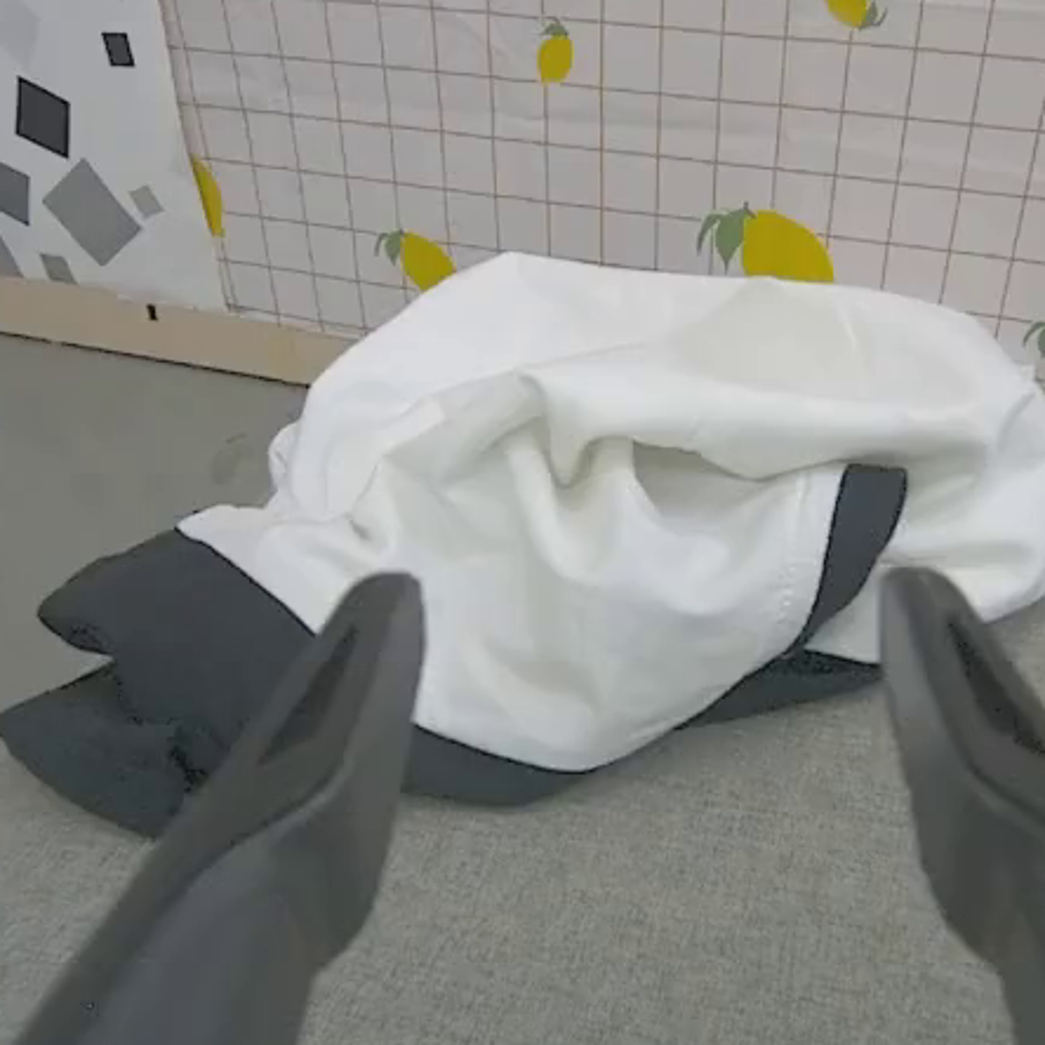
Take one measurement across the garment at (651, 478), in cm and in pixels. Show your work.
Physical size ≈ 20.6 cm
Edges: (273, 604), (1010, 360)
Apparent size = √((1010 - 273)² + (604 - 360)²) = 776 px
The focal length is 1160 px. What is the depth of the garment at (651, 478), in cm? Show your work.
Distance from the camera = focal length × physical size / apparent size = 1160 × 20.6 / 776 = 30.8 cm
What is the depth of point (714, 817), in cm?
29.0
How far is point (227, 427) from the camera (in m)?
1.215
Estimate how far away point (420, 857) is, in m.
0.286
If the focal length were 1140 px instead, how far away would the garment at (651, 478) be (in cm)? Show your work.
Distance from the camera = focal length × physical size / apparent size = 1140 × 20.6 / 776 = 30.3 cm
